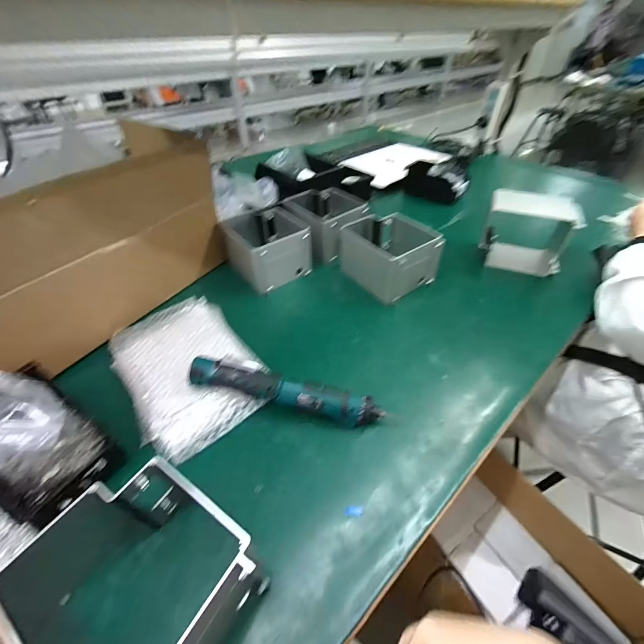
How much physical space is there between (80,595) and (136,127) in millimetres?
662

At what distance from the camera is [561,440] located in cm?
66.6

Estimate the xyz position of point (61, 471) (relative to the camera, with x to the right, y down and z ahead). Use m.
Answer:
(-0.296, 0.169, 0.368)

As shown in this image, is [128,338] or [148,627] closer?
[148,627]

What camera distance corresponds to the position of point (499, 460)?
0.795 meters

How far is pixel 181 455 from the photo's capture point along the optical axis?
0.396 metres

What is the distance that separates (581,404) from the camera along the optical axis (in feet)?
1.913

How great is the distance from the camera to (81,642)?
0.289 meters

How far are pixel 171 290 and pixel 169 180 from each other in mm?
220

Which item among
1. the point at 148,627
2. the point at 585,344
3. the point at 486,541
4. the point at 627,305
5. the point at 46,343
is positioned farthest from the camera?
the point at 486,541

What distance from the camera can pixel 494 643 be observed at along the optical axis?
8.56 inches

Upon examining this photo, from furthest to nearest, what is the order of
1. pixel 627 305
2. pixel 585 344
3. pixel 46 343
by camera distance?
pixel 585 344
pixel 46 343
pixel 627 305

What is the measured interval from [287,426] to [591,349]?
62.2 cm

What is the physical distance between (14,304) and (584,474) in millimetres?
1059

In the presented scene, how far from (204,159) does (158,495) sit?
0.511m

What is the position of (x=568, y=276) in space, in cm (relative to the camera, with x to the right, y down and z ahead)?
(50.0, -9.3, 61.4)

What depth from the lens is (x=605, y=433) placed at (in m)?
0.579

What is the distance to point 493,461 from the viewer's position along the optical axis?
0.806 metres

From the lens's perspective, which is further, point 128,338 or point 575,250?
point 575,250

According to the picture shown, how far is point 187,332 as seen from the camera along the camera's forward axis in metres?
0.514

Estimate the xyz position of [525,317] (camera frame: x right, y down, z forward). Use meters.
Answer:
(0.388, -0.010, 0.580)

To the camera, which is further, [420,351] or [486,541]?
[486,541]

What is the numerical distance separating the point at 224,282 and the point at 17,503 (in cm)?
42.7
